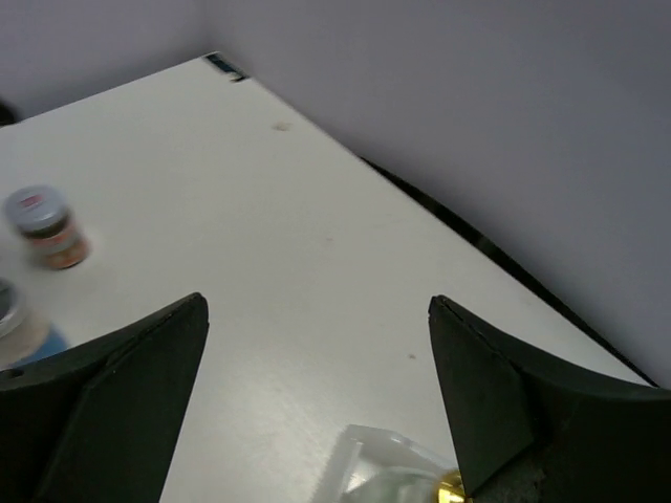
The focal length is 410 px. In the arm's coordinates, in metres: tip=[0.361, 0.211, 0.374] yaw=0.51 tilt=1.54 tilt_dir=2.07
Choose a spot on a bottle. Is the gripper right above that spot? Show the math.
Bottle: pixel (383, 472)
Spot straight below the gripper: (281, 478)
Offset right in the image ~ 0.110 m
Offset up in the image ~ 0.007 m
Image right, in the arm's axes = (cos(yaw), sin(yaw)) = (cos(0.51), sin(0.51)) = (0.873, 0.488)
Image up, in the arm's axes = (-sin(yaw), cos(yaw)) = (-0.488, 0.873)
Move = offset right * image right + offset up * image up = 0.110 * (0.873, 0.488) + 0.007 * (-0.488, 0.873) = (0.093, 0.060) m
Goal = tip + move = (0.361, 0.211) + (0.093, 0.060) = (0.454, 0.271) m
Length of the move = sqrt(0.093**2 + 0.060**2) = 0.111 m
Lined up (within 0.02 m)? 0.111 >= 0.02, so no
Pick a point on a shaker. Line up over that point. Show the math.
Shaker: pixel (11, 308)
Spot straight below the gripper: (281, 478)
Offset right in the image ~ -0.255 m
Offset up in the image ~ 0.106 m
Image right, in the arm's axes = (cos(yaw), sin(yaw)) = (cos(0.51), sin(0.51)) = (0.873, 0.488)
Image up, in the arm's axes = (-sin(yaw), cos(yaw)) = (-0.488, 0.873)
Move = offset right * image right + offset up * image up = -0.255 * (0.873, 0.488) + 0.106 * (-0.488, 0.873) = (-0.274, -0.032) m
Goal = tip + move = (0.361, 0.211) + (-0.274, -0.032) = (0.087, 0.179) m
Length of the move = sqrt((-0.274)**2 + (-0.032)**2) = 0.276 m
Already lined up (within 0.02 m)? 0.276 >= 0.02, so no
